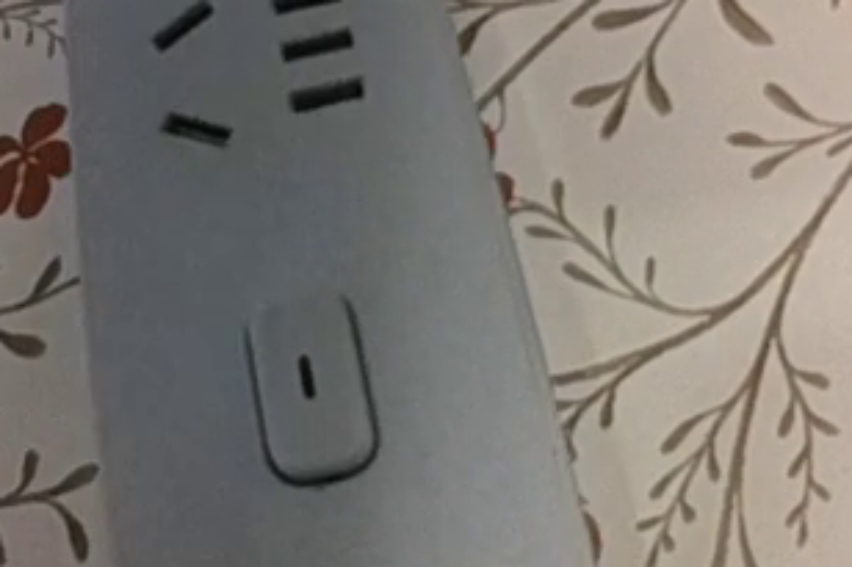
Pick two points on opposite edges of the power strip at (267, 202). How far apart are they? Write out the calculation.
True size ≈ 4.2 cm
Opposite edges: (83, 245), (484, 153)
Apparent size = √((484 − 83)² + (245 − 153)²) = 411 px
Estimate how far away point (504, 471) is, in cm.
8.0
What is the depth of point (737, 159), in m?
0.116
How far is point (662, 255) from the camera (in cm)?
11.3
